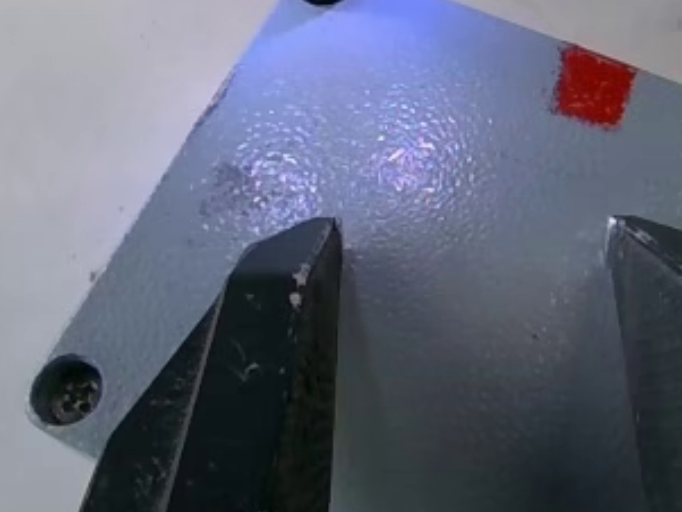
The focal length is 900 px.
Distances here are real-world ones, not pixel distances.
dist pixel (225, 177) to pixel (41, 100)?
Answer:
3.2 in
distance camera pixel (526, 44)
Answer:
4.4 in
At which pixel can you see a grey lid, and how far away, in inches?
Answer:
(526, 293), 4.0 in
